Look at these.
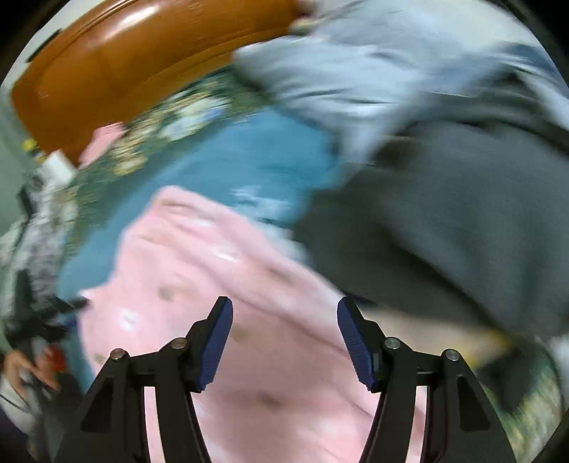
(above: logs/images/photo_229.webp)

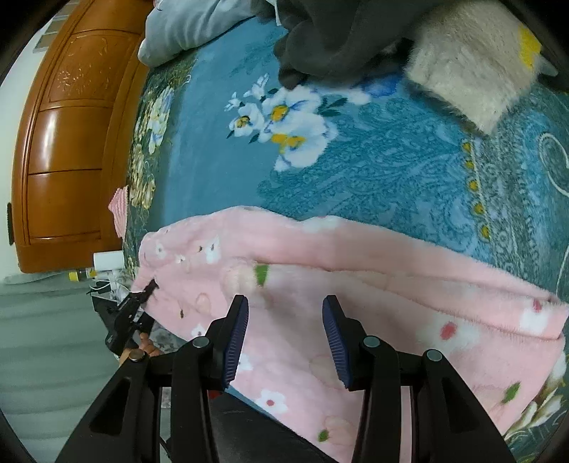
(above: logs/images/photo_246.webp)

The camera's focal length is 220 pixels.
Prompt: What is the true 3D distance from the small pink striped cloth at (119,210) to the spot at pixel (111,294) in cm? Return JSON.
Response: {"value_cm": 34.3}

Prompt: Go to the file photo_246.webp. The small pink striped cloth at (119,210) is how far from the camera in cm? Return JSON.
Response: {"value_cm": 66.5}

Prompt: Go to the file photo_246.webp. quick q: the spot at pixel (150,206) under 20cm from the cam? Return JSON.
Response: {"value": false}

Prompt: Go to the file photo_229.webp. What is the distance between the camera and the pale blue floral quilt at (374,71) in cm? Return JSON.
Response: {"value_cm": 33.5}

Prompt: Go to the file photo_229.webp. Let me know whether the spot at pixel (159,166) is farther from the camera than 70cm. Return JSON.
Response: {"value": false}

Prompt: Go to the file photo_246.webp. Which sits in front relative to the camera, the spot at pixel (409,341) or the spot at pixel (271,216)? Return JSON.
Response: {"value": "spot at pixel (409,341)"}

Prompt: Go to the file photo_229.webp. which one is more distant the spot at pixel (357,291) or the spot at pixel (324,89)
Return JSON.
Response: {"value": "spot at pixel (324,89)"}

